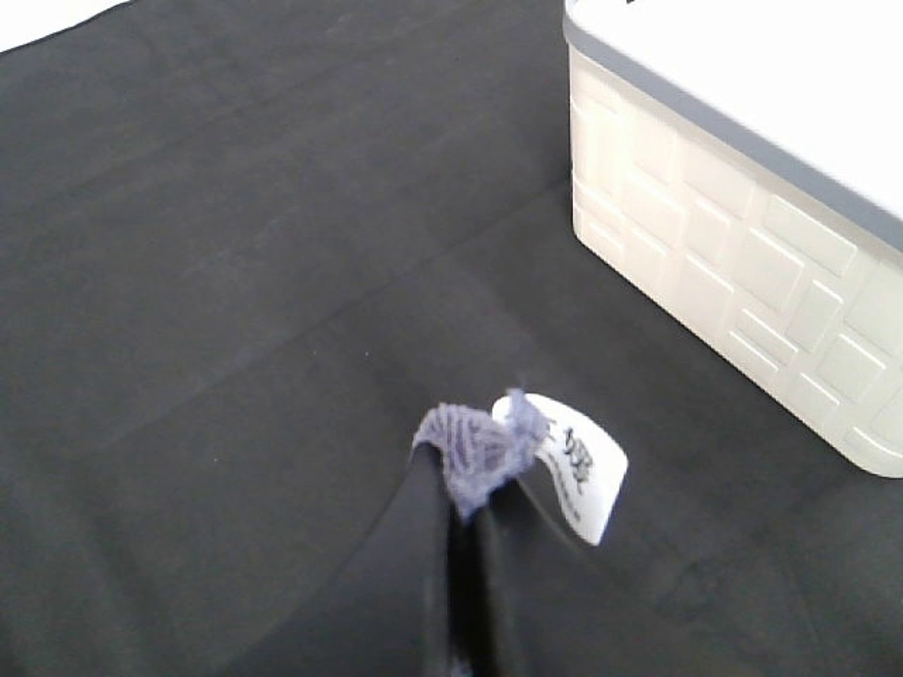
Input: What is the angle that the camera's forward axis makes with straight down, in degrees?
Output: 33 degrees.
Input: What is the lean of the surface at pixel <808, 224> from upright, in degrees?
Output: 5 degrees.
